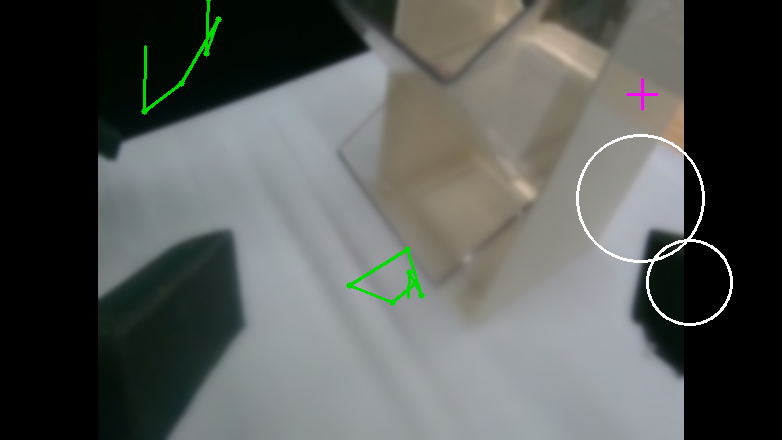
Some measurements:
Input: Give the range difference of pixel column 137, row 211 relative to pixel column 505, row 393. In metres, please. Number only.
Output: 0.114
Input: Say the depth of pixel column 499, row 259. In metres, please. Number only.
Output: 0.237
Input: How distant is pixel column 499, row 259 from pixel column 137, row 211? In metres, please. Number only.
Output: 0.320
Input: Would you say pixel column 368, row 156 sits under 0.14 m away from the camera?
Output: No
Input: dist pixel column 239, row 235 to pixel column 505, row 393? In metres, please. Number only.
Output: 0.239
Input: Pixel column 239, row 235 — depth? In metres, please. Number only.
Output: 0.338
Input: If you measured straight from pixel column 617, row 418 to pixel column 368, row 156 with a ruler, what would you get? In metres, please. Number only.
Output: 0.253
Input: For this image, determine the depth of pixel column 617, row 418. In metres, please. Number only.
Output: 0.233
